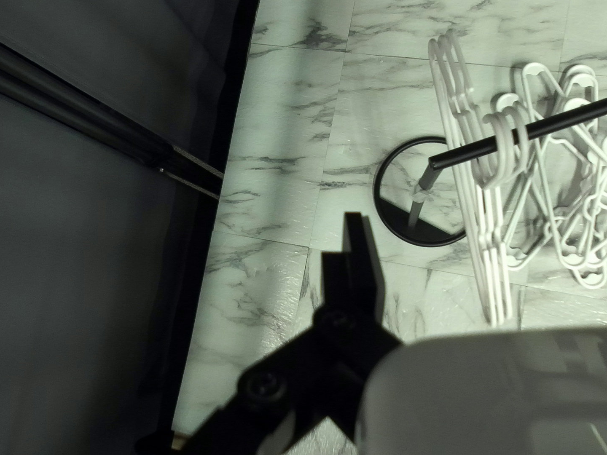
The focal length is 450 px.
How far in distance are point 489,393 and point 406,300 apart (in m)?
0.601

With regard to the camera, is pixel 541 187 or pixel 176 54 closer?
pixel 541 187

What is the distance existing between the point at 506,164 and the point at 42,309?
1.753ft

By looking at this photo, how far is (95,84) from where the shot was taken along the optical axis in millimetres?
583

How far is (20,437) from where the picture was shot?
547mm

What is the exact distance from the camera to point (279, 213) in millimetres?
710

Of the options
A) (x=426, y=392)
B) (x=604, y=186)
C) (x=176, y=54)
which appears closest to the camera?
(x=426, y=392)

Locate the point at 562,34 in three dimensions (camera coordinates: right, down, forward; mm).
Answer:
(369, -275, 664)

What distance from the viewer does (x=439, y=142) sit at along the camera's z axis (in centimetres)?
67.6

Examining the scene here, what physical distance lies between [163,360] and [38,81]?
0.537 meters

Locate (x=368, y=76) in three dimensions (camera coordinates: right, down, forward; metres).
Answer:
(0.099, -0.231, 0.712)

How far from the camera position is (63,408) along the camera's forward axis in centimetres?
61.1

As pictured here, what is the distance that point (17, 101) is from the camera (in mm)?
494

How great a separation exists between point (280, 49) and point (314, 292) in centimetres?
38.8

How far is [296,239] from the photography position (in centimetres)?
69.9

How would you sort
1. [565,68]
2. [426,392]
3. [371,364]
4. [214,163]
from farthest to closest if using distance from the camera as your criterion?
[214,163], [565,68], [371,364], [426,392]

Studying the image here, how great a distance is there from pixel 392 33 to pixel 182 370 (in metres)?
0.607

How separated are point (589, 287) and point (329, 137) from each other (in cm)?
41.6

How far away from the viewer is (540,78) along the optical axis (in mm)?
662

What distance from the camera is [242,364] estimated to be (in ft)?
2.259

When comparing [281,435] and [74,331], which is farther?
[74,331]

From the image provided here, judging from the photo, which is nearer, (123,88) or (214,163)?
(123,88)

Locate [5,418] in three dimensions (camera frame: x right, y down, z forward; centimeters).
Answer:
(-33.8, 21.7, 52.4)
